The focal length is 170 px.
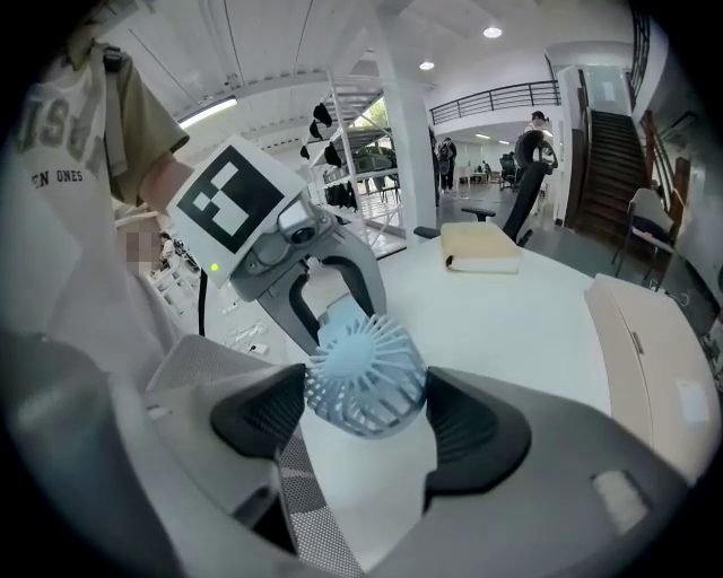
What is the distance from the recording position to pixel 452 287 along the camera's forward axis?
0.306 metres

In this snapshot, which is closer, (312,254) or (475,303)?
(312,254)

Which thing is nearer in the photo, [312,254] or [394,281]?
[312,254]

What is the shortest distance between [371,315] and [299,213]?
11.2 centimetres

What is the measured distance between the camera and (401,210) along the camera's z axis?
5.438ft

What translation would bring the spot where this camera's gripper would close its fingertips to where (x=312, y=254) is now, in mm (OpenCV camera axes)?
(-40, -78, 34)

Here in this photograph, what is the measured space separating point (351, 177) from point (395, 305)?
1376 mm

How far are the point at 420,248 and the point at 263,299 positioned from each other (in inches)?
16.58

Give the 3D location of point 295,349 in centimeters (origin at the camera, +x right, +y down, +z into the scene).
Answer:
(-11.7, 10.9, 25.7)

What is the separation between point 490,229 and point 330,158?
1.608 metres

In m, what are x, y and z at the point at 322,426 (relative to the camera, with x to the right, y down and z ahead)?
(-0.051, 0.164, 0.158)

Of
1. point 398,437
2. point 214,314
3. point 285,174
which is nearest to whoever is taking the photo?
point 285,174

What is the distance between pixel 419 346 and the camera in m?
0.226

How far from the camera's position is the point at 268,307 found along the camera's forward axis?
136 mm

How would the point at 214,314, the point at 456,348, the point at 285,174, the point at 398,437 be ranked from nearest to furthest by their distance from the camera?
the point at 285,174 → the point at 398,437 → the point at 456,348 → the point at 214,314

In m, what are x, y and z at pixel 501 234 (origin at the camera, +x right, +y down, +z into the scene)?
(0.333, -0.122, 0.348)

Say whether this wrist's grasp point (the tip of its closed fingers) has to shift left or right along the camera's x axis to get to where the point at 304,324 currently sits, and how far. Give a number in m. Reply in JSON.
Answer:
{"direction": "left", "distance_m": 0.051}

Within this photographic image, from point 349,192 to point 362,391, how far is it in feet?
5.465

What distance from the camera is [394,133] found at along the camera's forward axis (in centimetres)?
116.6

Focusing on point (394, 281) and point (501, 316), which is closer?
point (501, 316)

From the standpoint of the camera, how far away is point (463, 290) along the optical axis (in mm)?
292

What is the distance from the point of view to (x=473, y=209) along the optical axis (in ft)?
3.238

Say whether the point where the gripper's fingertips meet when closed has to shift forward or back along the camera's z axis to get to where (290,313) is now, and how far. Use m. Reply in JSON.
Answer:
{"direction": "forward", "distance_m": 0.037}

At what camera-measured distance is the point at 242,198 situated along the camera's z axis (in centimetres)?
9.0

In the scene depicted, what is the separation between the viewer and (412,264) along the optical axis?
40.1cm

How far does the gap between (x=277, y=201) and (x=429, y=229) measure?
2.683 feet

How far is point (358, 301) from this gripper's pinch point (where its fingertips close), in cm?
7.7
